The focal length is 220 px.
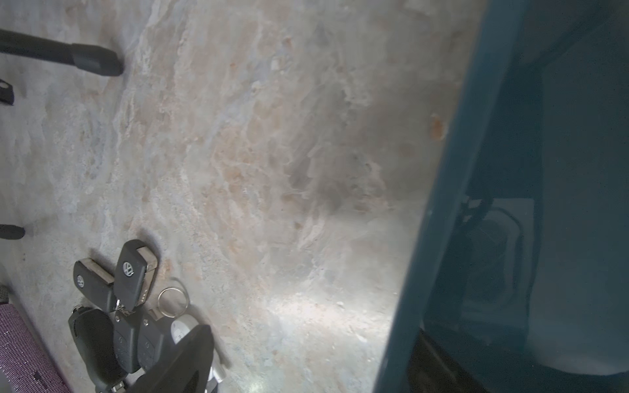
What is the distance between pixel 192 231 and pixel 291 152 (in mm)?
110

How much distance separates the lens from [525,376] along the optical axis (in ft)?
0.340

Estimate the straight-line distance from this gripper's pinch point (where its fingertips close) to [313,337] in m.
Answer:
0.061

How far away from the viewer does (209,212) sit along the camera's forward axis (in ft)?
0.565

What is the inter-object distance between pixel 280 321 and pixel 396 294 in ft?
0.270

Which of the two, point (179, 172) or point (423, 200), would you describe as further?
point (179, 172)

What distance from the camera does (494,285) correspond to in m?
0.105

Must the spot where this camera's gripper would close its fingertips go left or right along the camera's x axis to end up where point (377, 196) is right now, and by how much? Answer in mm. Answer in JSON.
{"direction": "right", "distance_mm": 37}

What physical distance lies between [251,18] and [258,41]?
14mm

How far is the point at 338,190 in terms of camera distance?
0.413 ft

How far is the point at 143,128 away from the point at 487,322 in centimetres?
26.7

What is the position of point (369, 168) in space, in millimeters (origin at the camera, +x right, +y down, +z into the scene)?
(33, -18, 117)

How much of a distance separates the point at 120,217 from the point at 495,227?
0.303 meters

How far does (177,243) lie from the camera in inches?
7.65

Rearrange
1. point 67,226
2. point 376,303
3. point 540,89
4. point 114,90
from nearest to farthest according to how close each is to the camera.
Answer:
point 540,89 → point 376,303 → point 114,90 → point 67,226

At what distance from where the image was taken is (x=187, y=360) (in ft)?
0.245

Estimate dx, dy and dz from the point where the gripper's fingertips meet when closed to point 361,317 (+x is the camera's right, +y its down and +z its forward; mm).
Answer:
(32, 12, 36)

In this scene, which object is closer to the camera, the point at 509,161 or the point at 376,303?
the point at 509,161

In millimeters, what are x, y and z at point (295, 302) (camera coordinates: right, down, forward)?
(-8, 61, 148)

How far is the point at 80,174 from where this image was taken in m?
0.242

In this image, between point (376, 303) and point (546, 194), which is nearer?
point (546, 194)

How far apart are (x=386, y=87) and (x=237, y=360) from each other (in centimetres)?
21.3

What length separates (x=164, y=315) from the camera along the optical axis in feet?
0.672

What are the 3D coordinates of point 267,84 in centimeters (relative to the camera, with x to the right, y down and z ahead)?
(-2.4, -6.9, 13.6)

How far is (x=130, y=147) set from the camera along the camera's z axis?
7.85 inches

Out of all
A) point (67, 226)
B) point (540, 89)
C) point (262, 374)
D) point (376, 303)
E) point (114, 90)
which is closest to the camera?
point (540, 89)

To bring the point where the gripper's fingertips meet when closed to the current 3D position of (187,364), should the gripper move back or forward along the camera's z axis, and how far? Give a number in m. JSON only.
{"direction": "back", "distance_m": 0.020}
